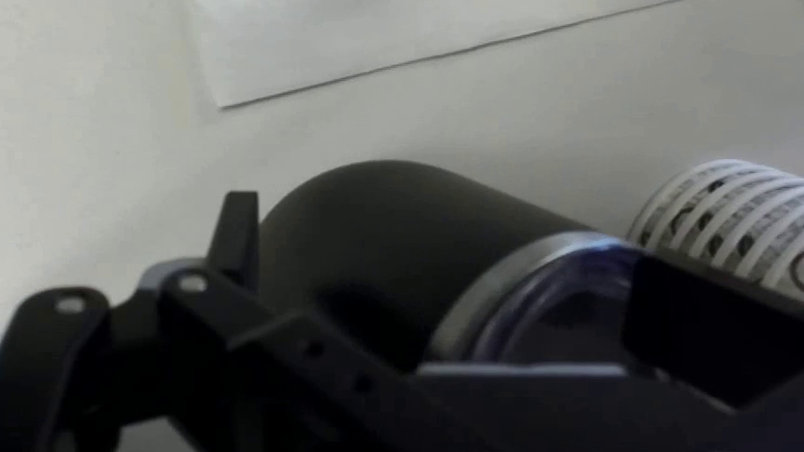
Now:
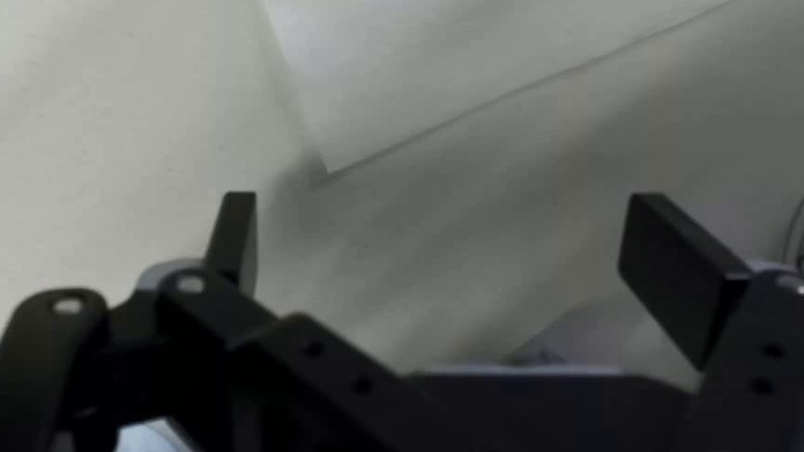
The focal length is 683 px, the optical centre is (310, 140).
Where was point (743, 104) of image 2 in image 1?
[579, 120]
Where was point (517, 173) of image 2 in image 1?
[385, 144]
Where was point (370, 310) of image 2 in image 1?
hidden
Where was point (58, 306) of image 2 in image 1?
on the gripper
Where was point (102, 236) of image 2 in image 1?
[0, 130]
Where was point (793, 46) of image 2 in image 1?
[619, 75]
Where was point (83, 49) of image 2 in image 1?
out of view
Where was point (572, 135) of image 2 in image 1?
[434, 118]
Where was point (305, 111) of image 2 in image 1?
[205, 47]
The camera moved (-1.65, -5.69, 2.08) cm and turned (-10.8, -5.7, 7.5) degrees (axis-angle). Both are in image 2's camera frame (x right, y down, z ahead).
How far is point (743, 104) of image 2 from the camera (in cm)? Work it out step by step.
Same point in image 1: (579, 120)
Lens distortion: small
Corrected for the turn = (579, 120) rotated by (10.8, 5.7, -7.5) degrees = (656, -58)
Disparity in y = -58 - 104 = -162 px
Pixels from centre = -58 - 140 = -198 px
Depth = (focal length · move down - pixels from centre · move ahead) / disparity = (683 · (-5.69) - (-198) · 2.08) / (-162) = (-3886.27 - (-411.84)) / (-162) = -3474.43 / (-162) = 21.4 cm
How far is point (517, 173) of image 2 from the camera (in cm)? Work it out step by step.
Same point in image 1: (385, 144)
Lens distortion: small
Corrected for the turn = (385, 144) rotated by (10.8, 5.7, -7.5) degrees = (448, -2)
Disparity in y = -2 - 173 = -175 px
Pixels from centre = -2 - 140 = -142 px
Depth = (focal length · move down - pixels from centre · move ahead) / disparity = (683 · (-5.69) - (-142) · 2.08) / (-175) = (-3886.27 - (-295.36)) / (-175) = -3590.91 / (-175) = 20.5 cm
